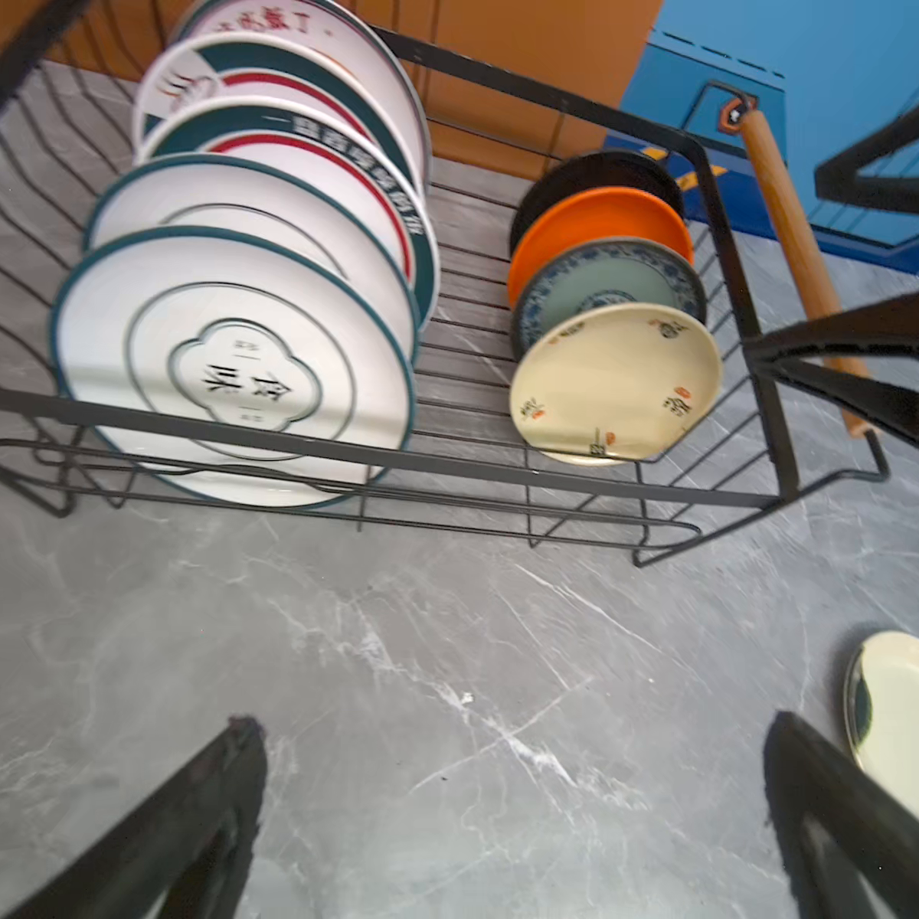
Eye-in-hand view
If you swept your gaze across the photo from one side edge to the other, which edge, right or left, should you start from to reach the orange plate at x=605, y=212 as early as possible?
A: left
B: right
B
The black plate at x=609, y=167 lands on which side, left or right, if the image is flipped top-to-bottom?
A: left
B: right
B
